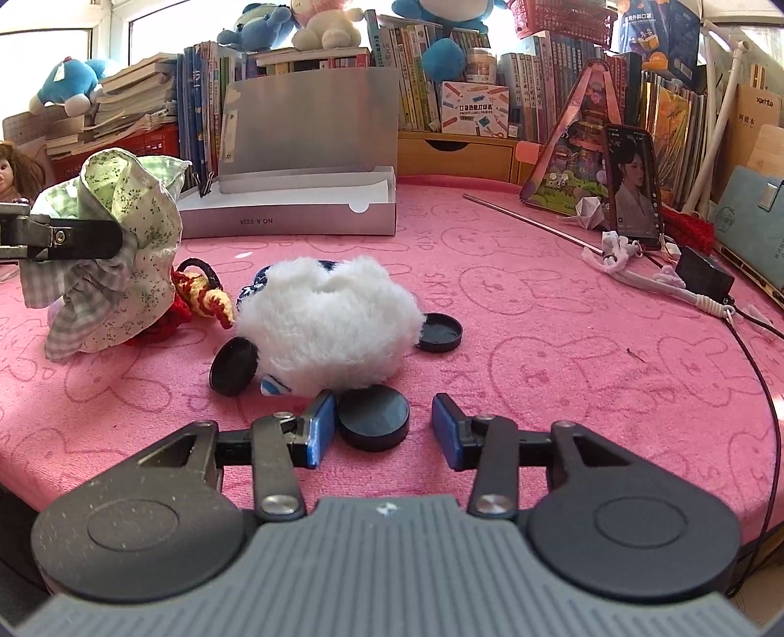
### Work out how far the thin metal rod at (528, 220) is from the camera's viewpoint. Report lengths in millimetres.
433 mm from the camera.

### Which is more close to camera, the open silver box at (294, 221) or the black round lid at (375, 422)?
The black round lid is nearer the lens.

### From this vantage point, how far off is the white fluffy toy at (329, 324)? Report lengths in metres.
Looks like 0.165 m.

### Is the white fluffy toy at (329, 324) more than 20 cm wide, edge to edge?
No

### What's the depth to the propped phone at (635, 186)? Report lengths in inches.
Roughly 14.3 in from the viewpoint.

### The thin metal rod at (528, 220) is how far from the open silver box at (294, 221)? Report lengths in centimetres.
My estimate is 28.7 cm.

